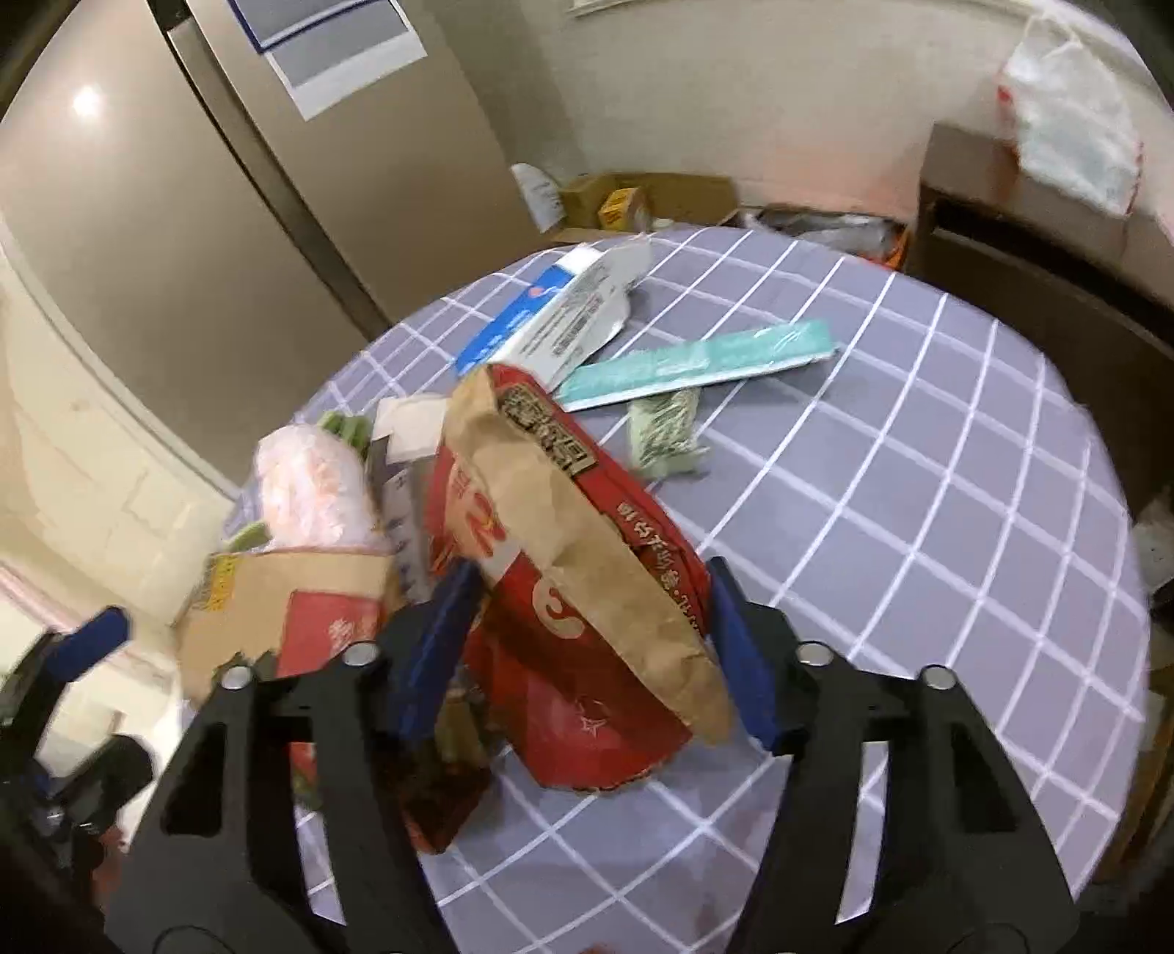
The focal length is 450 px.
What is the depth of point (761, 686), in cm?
6.8
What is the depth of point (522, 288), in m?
0.300
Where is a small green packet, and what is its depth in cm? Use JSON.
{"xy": [665, 434], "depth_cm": 18.4}
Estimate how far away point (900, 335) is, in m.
0.176
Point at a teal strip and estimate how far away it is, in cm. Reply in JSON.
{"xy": [705, 364], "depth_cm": 18.7}
